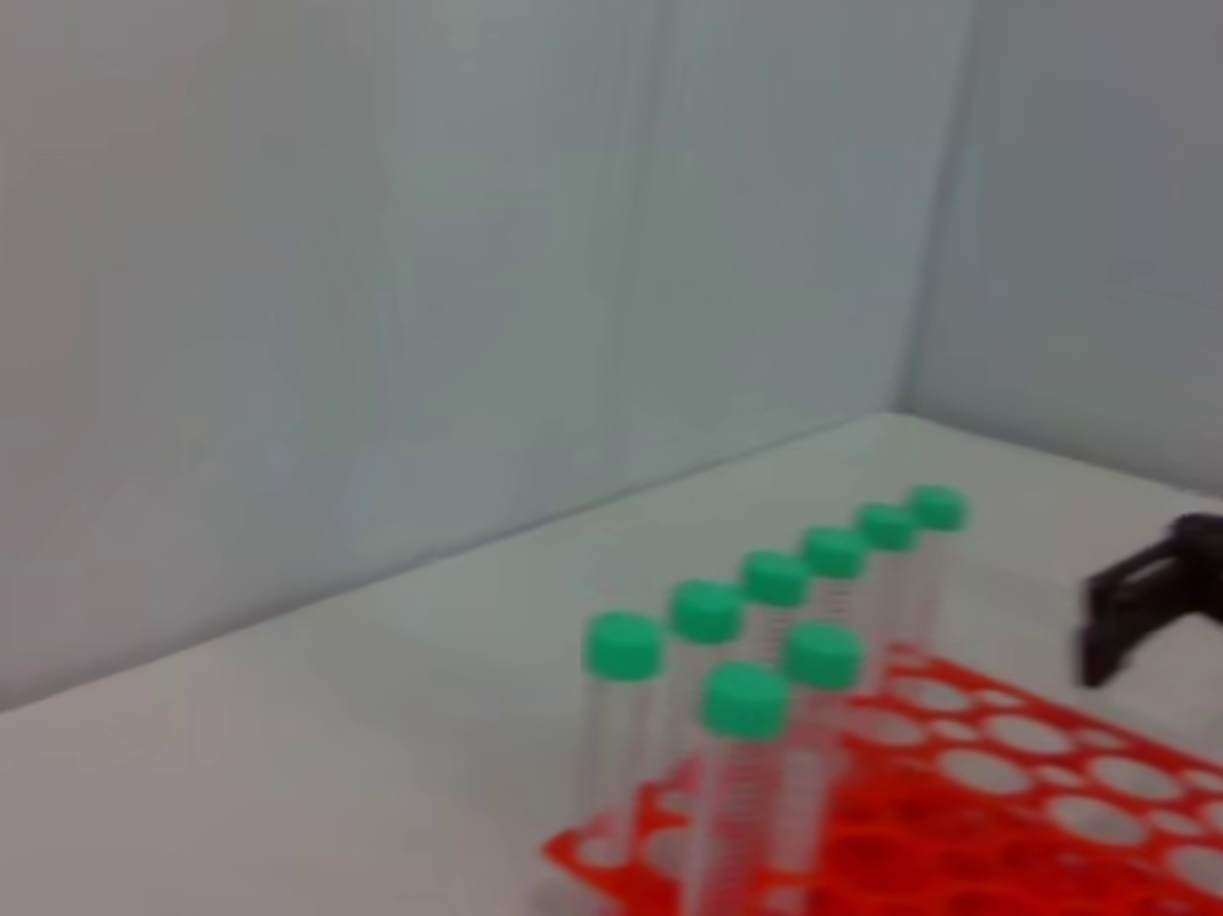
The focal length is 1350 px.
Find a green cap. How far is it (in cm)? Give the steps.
Location: (746, 694)
Edges: (703, 701), (786, 701)
Apparent size = 786 − 703 = 83 px
Physical size ≈ 2.1 cm
Distance = focal length × physical size / apparent size = 1350 × 2.1 / 83 = 34.2 cm
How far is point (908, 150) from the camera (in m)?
0.932
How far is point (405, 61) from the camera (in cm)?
56.3
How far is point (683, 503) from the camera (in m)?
0.796
